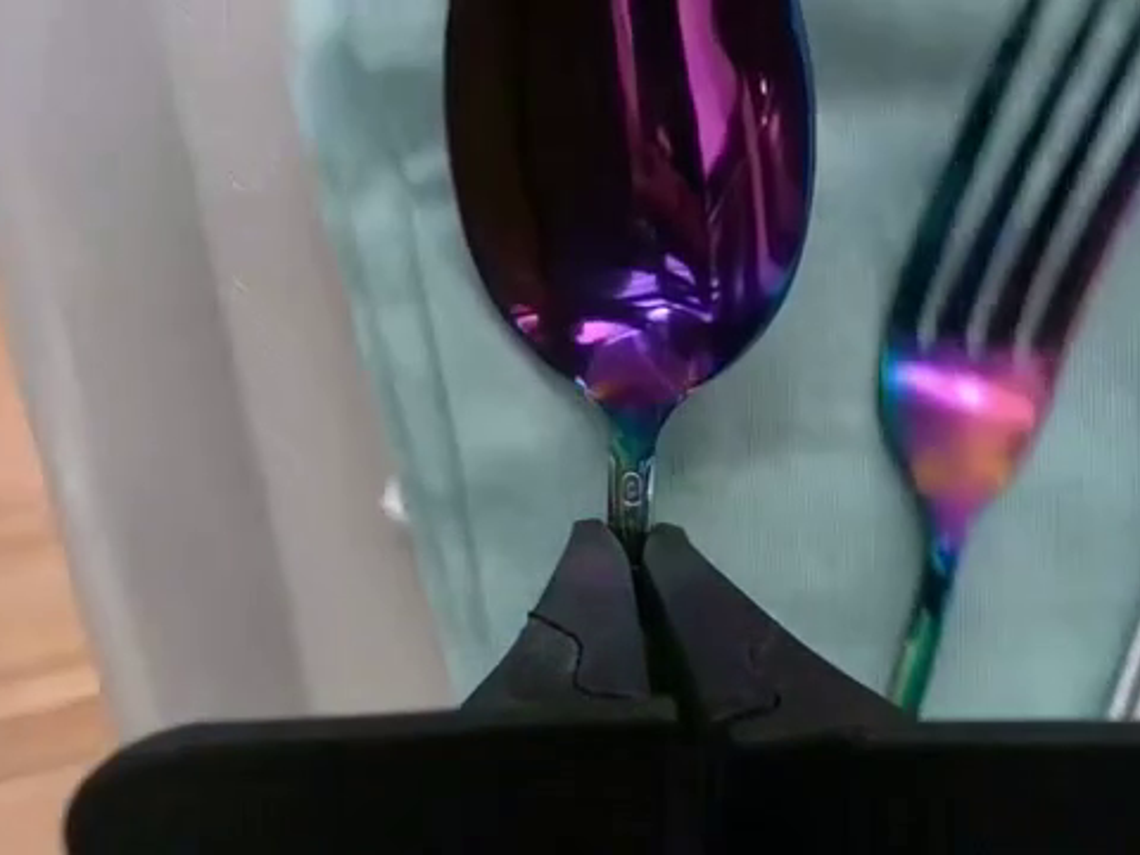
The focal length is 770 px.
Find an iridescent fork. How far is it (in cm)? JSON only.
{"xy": [979, 331], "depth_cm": 11.1}
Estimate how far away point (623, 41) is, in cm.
9.1
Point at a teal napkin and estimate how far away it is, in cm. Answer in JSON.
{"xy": [782, 495], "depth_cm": 11.8}
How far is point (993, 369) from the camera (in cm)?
11.2
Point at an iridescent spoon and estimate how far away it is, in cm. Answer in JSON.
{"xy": [630, 103], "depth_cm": 9.2}
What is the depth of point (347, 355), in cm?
12.2
